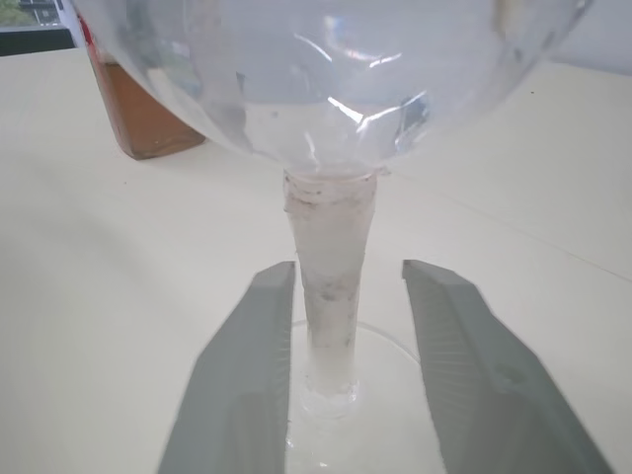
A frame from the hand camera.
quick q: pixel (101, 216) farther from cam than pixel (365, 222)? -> yep
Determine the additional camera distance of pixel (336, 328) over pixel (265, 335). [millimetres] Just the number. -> 23
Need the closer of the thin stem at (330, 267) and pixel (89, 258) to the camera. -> thin stem at (330, 267)
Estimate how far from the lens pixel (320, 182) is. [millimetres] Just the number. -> 68
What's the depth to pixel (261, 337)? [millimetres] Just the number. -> 65
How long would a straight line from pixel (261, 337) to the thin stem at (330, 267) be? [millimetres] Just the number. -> 21
